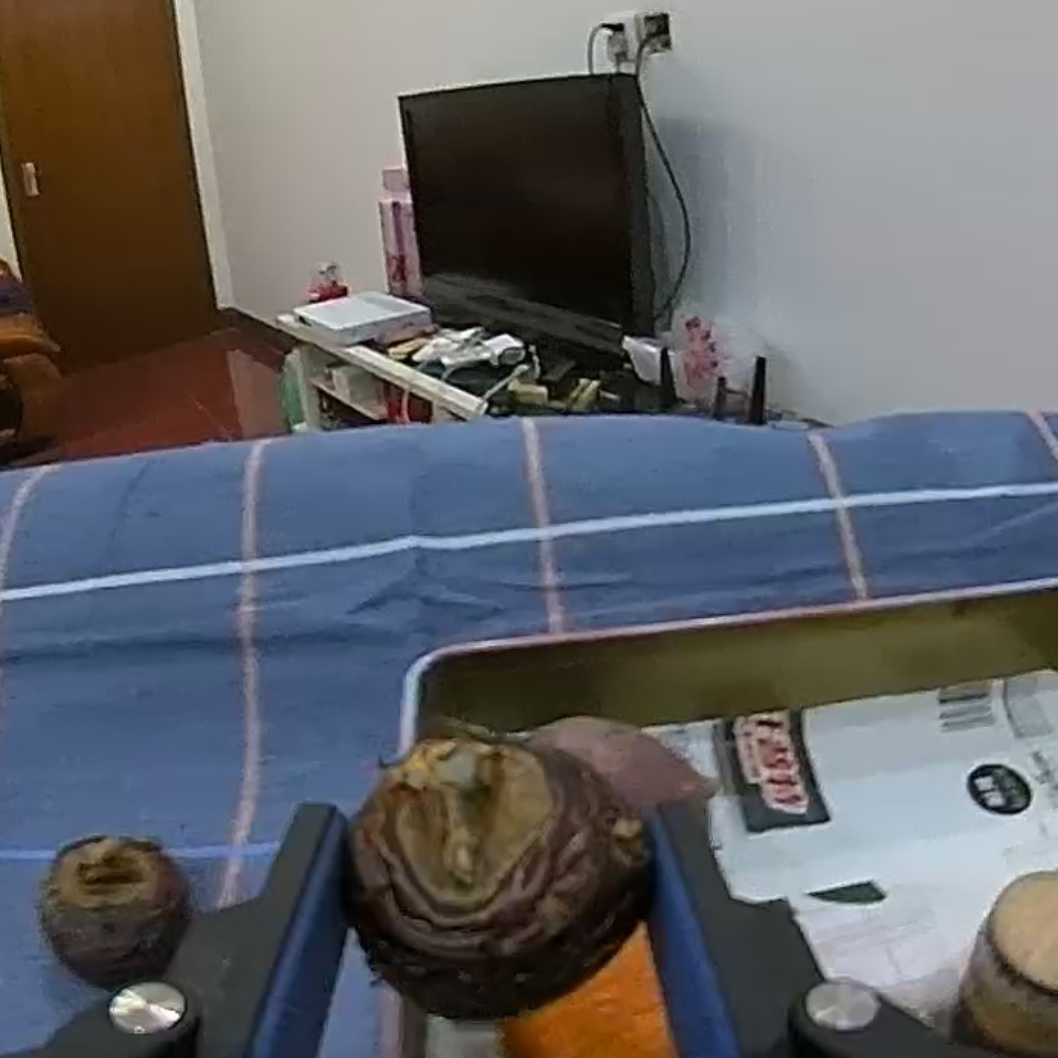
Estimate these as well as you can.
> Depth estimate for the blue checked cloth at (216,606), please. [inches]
10.7 inches
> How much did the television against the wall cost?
I can't tell what the television cost from a photo.
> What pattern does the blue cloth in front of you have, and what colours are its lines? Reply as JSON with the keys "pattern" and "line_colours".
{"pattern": "large checks formed by crossing lines", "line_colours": ["white", "pink"]}
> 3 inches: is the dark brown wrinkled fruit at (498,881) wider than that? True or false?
false
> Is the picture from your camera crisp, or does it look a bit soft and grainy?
It looks a bit soft and grainy, with fine detail smeared.
